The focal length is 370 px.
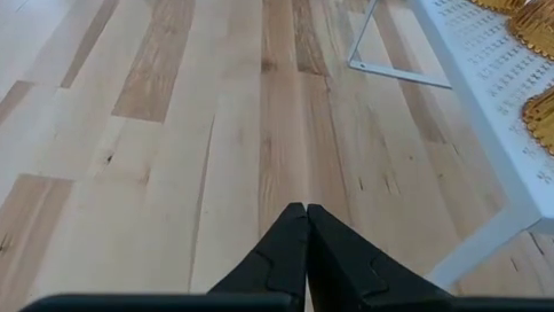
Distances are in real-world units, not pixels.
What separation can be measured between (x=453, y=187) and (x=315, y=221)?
31.7 cm

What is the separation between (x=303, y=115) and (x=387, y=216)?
5.12 inches

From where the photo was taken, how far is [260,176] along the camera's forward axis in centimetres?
31.6

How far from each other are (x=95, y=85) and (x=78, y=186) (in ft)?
0.379

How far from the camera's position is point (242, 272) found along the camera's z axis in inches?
2.58

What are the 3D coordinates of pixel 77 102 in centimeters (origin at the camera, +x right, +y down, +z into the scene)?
(-17.5, -4.7, 32.2)

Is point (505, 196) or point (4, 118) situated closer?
point (4, 118)

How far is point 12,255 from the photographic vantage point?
22.7 cm

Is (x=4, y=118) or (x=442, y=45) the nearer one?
(x=442, y=45)

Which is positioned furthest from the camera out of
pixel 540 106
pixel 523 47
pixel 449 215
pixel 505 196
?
pixel 505 196

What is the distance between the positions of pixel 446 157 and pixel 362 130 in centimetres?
9.3

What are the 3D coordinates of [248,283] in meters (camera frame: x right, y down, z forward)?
(-0.005, 0.021, 0.062)

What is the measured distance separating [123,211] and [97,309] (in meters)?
0.249

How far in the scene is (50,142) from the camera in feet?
0.946

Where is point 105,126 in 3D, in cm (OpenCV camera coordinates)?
(-14.5, -2.5, 31.2)

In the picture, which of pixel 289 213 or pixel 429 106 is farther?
pixel 429 106

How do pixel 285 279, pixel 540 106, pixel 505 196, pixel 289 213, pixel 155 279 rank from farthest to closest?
pixel 505 196 > pixel 155 279 > pixel 540 106 > pixel 289 213 > pixel 285 279

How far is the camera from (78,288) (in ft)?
0.734

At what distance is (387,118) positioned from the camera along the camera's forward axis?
0.410 meters

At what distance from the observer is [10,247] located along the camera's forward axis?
0.755 feet

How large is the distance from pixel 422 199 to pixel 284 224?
28.5 cm

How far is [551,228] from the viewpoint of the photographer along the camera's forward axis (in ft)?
0.535

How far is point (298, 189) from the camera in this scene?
31.5 cm
